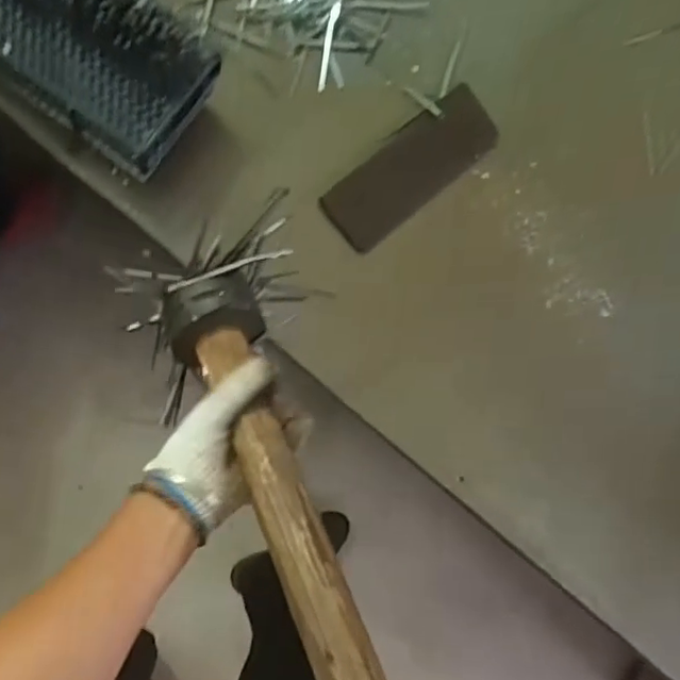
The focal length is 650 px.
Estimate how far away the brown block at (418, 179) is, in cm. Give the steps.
Edge pixels: (337, 230), (485, 108)
Real span ~ 24.1 cm
Apparent span = sqrt((485 - 337)**2 + (230 - 108)**2) = 192 px
Distance = focal length * real span / apparent span = 650 * 24.1 / 192 = 81.6 cm
